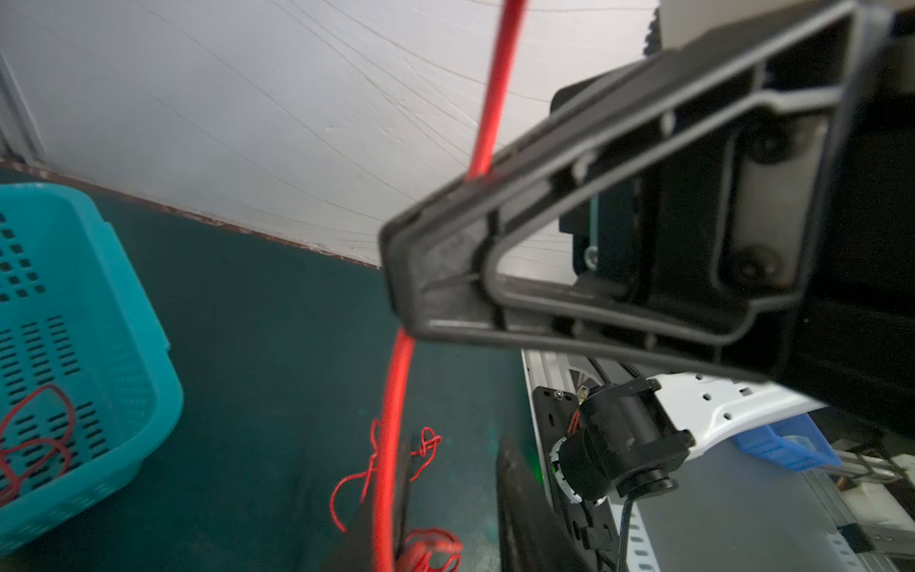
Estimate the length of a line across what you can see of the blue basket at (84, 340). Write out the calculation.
Physical size ≈ 22.2 cm
Edges: (91, 201), (91, 505)
Apparent size = 505 − 201 = 304 px
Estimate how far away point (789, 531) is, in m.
0.470
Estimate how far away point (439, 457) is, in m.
0.348
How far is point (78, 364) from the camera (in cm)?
28.3
